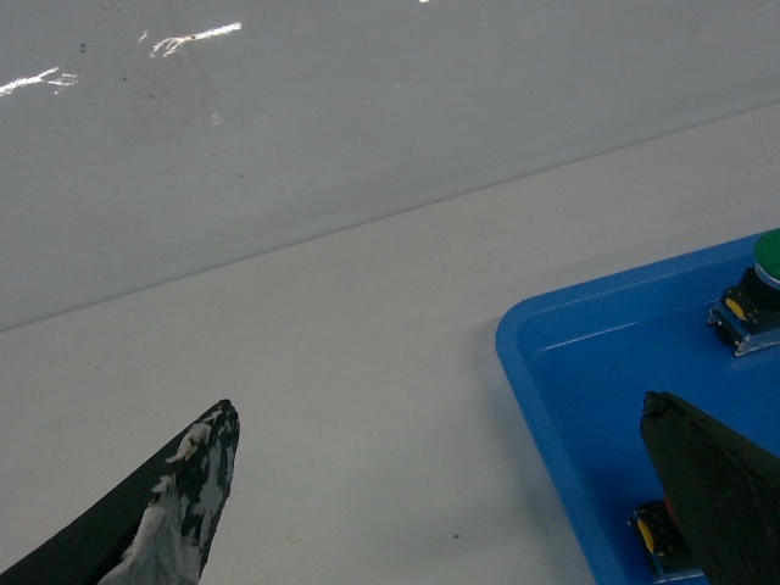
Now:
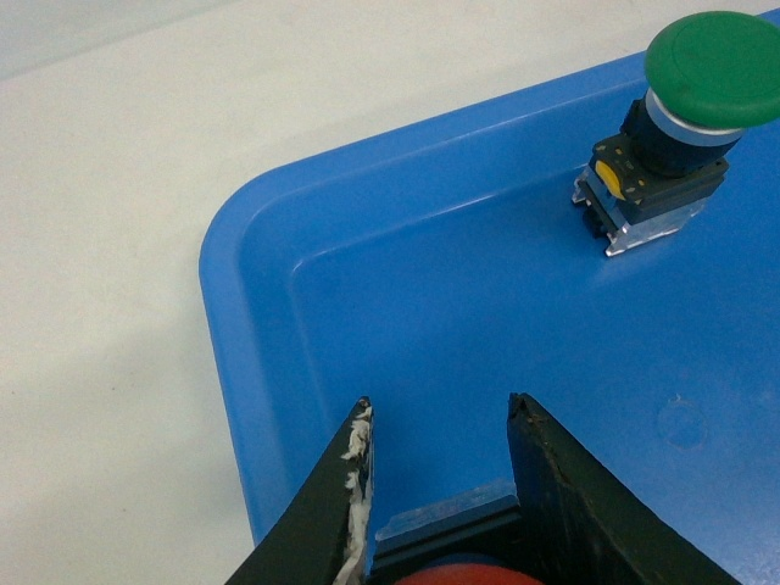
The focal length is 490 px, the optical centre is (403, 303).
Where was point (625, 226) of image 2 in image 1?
[748, 336]
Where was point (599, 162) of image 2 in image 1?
[728, 299]
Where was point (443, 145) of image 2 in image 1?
[628, 288]
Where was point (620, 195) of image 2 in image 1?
[744, 317]
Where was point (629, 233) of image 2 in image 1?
[750, 341]
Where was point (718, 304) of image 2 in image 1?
out of view
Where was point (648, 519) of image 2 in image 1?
on the gripper
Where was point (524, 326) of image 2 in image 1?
[685, 395]
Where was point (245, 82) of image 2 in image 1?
[480, 247]
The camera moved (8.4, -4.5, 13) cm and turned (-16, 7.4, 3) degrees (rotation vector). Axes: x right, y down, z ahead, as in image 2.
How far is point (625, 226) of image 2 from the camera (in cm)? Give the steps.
In image 1: (748, 336)
Lens distortion: small
With the camera's turn undone = (748, 336) rotated by (16, -7.4, -3) degrees = (665, 184)
Disparity in y = 184 - 226 = -42 px
Pixels from centre = 184 - 303 = -119 px
Depth = (focal length * move down - pixels from centre * move ahead) / disparity = (490 * (-4.5) - (-119) * 13) / (-42) = (-2205 - (-1547)) / (-42) = -658 / (-42) = 15.7 cm
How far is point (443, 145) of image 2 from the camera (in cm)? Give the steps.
In image 1: (628, 288)
Lens distortion: small
With the camera's turn undone = (628, 288) rotated by (16, -7.4, -3) degrees = (560, 140)
Disparity in x = 560 - 443 = 117 px
Pixels from centre = 560 - 403 = 157 px
Depth = (focal length * move right - pixels from centre * move ahead) / disparity = (490 * 8.4 - 157 * 13) / 117 = (4116 - 2041) / 117 = 2075 / 117 = 17.7 cm
